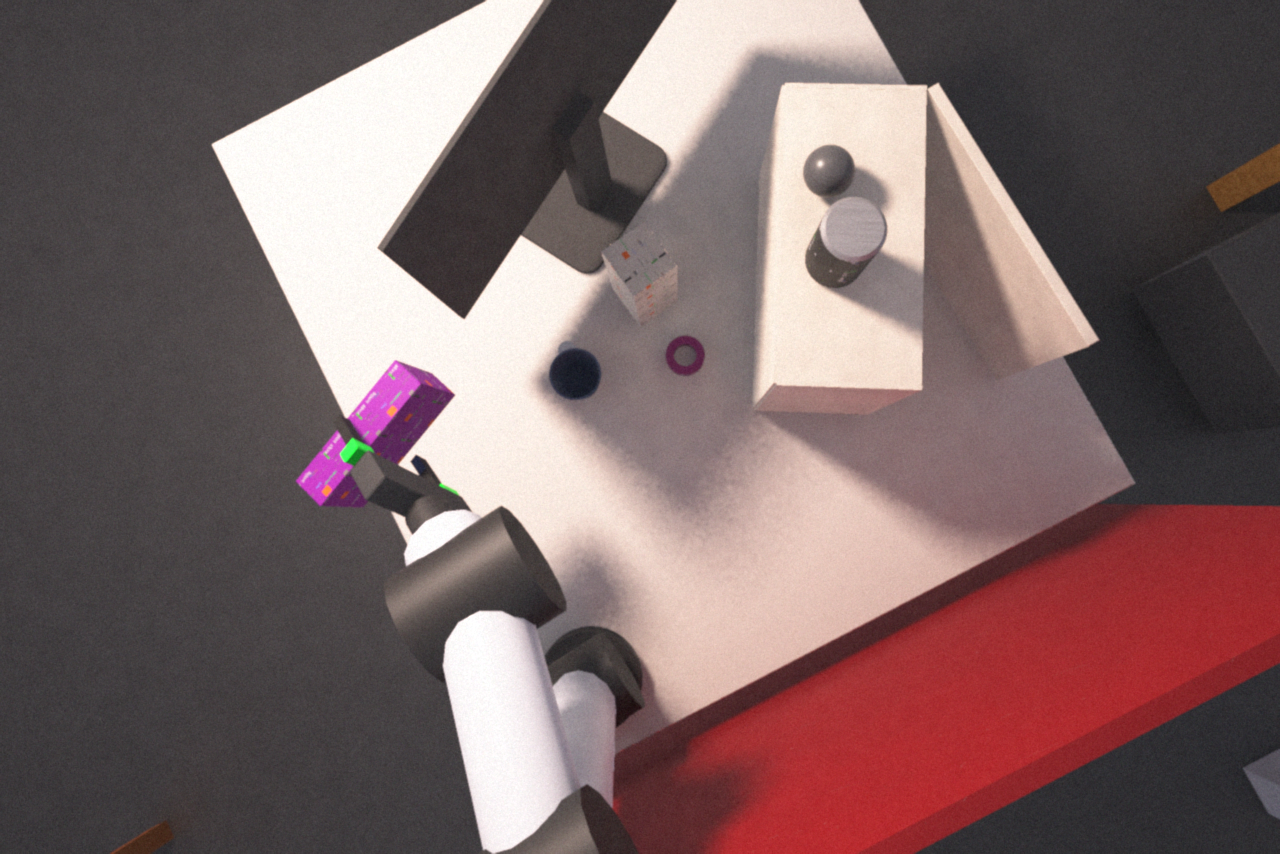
How do the ball at <829, 171> and pixel <341, 590> compare, which is closer to the camera? Reply in plain English. Answer: Pretty sure it's the ball at <829, 171>.
Say how far the cup at <575, 374> is from pixel <1213, 15>. Reply in plain English. Answer: It comes to 1.96m.
Pixel <958, 443> — depth? Reply in plain English. Answer: Close to 1.29m.
Guess how far the box at <380, 429> is from the lens. Reply in plain English. Answer: The camera is 0.95m from the box at <380, 429>.
What's the camera depth reading for the cup at <575, 374>? Reply in plain English. Answer: Its depth is about 1.32m.
How far away from the viewer does pixel <1236, 699> sit? Reply in plain English. Answer: Looks like 2.08m.
Has pixel <595, 242> got more than 3.3m of space between it and the camera? Answer: Nope
